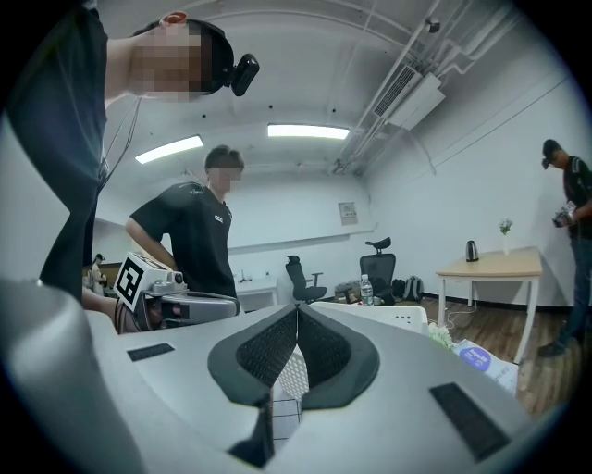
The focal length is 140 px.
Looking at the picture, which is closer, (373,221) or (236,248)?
(236,248)

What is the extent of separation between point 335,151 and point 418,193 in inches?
76.60

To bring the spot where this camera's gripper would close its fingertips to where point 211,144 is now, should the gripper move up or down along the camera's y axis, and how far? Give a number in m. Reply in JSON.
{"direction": "up", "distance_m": 1.778}

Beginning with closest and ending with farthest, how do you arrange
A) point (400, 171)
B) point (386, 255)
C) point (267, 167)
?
point (386, 255), point (400, 171), point (267, 167)

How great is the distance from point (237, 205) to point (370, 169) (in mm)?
3299

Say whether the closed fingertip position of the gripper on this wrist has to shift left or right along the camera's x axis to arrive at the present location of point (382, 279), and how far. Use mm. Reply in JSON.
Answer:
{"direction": "right", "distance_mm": 1013}

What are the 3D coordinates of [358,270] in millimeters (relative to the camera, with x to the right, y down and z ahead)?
(1450, 781, 3109)

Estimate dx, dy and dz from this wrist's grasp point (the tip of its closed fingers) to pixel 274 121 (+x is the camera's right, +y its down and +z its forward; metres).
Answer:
(-0.380, -2.029, 1.864)

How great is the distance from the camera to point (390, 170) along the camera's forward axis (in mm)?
2470

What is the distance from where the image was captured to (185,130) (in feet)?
5.363

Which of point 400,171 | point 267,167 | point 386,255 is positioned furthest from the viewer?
point 267,167

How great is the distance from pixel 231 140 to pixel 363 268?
3053 mm

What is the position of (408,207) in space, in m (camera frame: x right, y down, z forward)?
(2.127, -0.572, 2.236)

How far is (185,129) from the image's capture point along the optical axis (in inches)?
63.12

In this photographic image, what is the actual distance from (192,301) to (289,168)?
3.343 meters

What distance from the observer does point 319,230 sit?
307.1 centimetres

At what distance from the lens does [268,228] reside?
2903mm

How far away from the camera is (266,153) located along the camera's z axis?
2.616 metres

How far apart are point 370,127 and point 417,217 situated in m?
1.883

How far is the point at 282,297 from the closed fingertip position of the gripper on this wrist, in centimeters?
296.8

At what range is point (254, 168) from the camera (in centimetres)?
285.3

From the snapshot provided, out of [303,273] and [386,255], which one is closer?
[386,255]

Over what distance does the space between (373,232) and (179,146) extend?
165.65 inches

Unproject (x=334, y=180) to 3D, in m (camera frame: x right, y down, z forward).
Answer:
(0.931, -1.414, 3.289)

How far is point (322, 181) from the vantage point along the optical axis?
3.227m

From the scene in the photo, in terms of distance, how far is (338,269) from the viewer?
3056 mm

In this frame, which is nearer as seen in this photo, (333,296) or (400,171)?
(400,171)
